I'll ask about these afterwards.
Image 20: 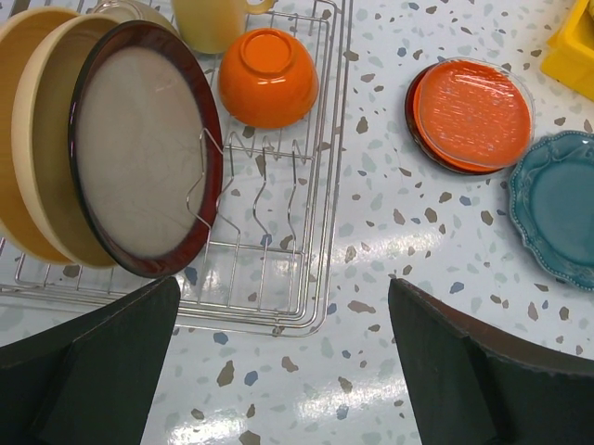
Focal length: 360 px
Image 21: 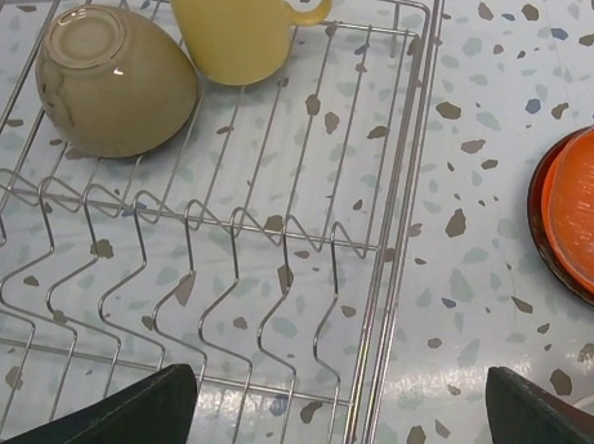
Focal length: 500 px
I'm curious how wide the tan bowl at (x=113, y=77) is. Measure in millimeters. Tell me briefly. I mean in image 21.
My estimate is 101 millimetres.
